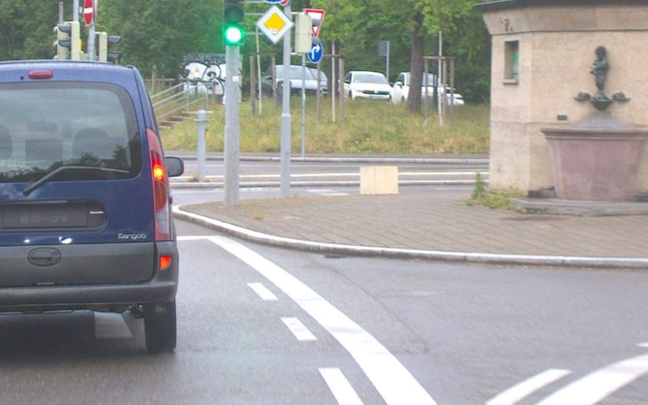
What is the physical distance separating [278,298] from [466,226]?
23.0ft

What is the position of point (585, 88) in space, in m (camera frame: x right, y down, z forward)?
(3.23, -1.40, 25.16)

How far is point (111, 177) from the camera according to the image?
1140 cm

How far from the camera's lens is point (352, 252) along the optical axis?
20998mm

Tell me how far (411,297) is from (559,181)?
366 inches

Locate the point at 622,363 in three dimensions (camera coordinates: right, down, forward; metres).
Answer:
(1.81, 0.97, 12.36)

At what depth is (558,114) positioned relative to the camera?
25.4 metres

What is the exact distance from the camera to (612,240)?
21.4m

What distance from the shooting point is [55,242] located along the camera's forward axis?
449 inches

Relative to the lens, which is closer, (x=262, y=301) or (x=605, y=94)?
(x=262, y=301)

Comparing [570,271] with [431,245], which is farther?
[431,245]

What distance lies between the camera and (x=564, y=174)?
25.4 metres

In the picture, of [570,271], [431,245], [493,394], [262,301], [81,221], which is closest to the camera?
[493,394]

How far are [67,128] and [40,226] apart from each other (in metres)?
0.68

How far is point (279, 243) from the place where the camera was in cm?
2235

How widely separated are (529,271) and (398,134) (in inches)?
1345

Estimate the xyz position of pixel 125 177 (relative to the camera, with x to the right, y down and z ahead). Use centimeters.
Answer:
(-113, -14, 1151)

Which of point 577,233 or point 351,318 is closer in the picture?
point 351,318

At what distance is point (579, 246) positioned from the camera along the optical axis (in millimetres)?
20718

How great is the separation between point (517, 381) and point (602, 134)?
1311 cm

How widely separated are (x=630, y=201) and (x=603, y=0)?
244 cm

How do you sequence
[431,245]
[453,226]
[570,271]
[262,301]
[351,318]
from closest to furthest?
[351,318], [262,301], [570,271], [431,245], [453,226]

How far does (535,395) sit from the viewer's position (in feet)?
35.6
